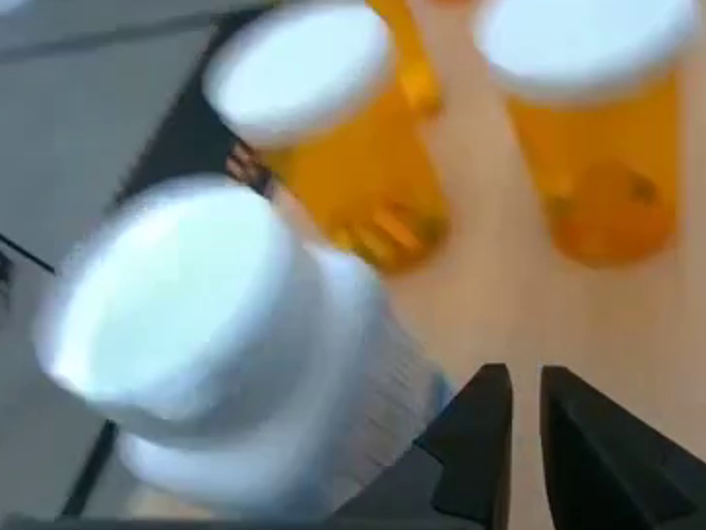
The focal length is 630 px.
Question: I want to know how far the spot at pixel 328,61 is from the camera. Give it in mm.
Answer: 149 mm

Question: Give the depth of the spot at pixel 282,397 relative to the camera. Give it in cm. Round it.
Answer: 9 cm

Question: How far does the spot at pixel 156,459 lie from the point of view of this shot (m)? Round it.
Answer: 0.10 m

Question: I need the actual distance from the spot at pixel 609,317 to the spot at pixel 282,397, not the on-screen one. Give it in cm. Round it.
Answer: 9 cm

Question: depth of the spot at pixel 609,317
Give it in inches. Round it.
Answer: 6 in

